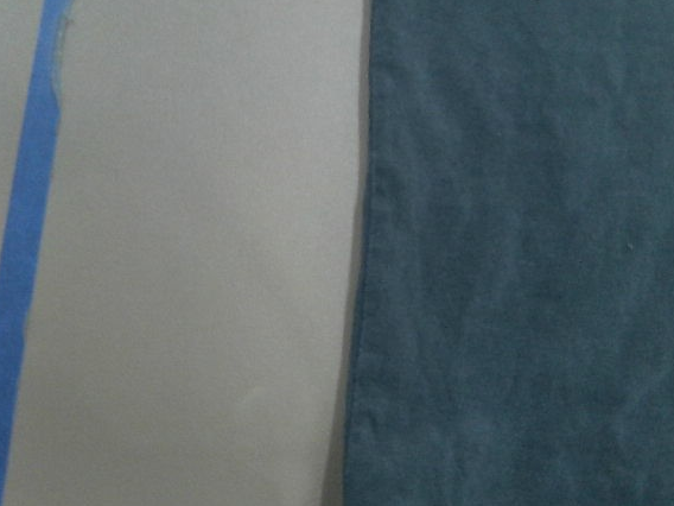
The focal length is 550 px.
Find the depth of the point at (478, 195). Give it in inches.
~7 in
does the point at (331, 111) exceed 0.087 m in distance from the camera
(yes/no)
yes
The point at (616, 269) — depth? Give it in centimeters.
~19 cm
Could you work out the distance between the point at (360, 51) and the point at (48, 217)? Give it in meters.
~0.11 m
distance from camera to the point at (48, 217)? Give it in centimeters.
~16 cm
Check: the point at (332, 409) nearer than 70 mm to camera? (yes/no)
no
